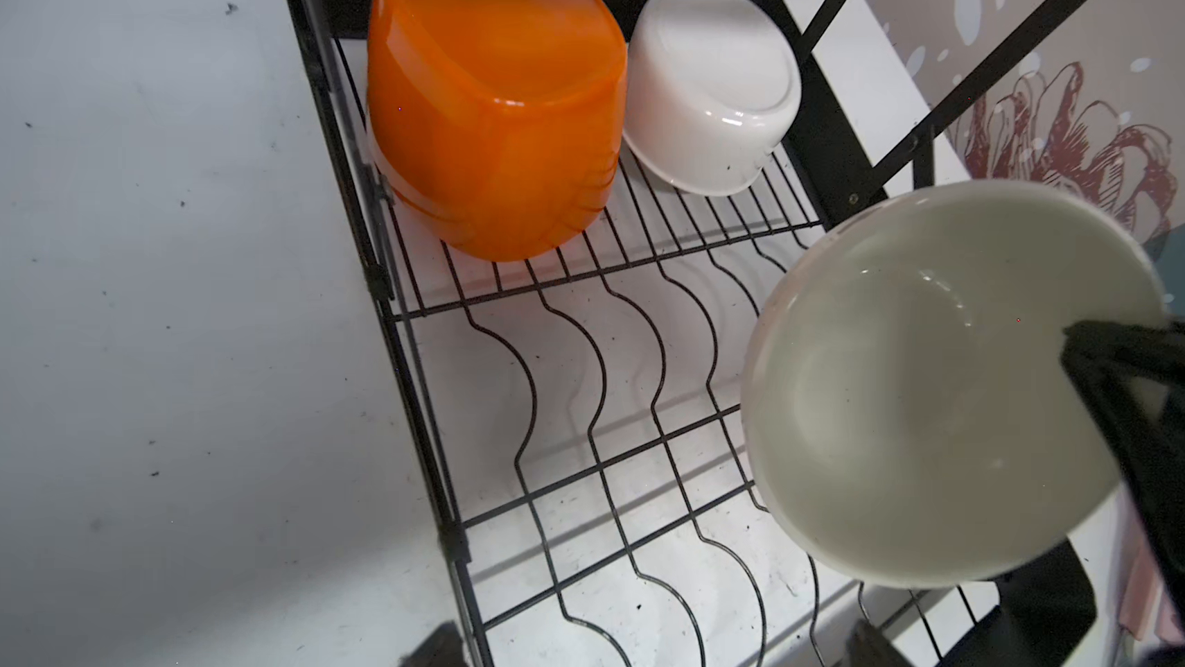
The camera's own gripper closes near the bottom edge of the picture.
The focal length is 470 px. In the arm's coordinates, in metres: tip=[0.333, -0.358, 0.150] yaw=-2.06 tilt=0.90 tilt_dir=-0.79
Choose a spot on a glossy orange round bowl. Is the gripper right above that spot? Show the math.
Glossy orange round bowl: at (495, 48)
Where the gripper would land: (542, 607)
Error right in the image ≈ -0.048 m
Error up in the image ≈ 0.179 m
Image right, in the arm's axes = (cos(yaw), sin(yaw)) = (cos(-2.06), sin(-2.06)) = (-0.470, -0.883)
Image up, in the arm's axes = (-sin(yaw), cos(yaw)) = (0.883, -0.470)
Move = error right * image right + error up * image up = -0.048 * (-0.470, -0.883) + 0.179 * (0.883, -0.470) = (0.181, -0.042) m
New position = tip + move = (0.333, -0.358) + (0.181, -0.042) = (0.514, -0.400) m
Length of the move = sqrt(0.181^2 + (-0.042)^2) = 0.186 m
Lined up (within 0.02 m)? 0.186 >= 0.02, so no
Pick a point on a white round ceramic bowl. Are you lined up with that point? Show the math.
White round ceramic bowl: at (928, 453)
Where the gripper would land: (542, 607)
Error right in the image ≈ 0.119 m
Error up in the image ≈ 0.051 m
Image right, in the arm's axes = (cos(yaw), sin(yaw)) = (cos(-2.06), sin(-2.06)) = (-0.470, -0.883)
Image up, in the arm's axes = (-sin(yaw), cos(yaw)) = (0.883, -0.470)
Move = error right * image right + error up * image up = 0.119 * (-0.470, -0.883) + 0.051 * (0.883, -0.470) = (-0.011, -0.129) m
New position = tip + move = (0.333, -0.358) + (-0.011, -0.129) = (0.322, -0.487) m
Length of the move = sqrt((-0.011)^2 + (-0.129)^2) = 0.129 m
Lined up (within 0.02 m)? 0.129 >= 0.02, so no
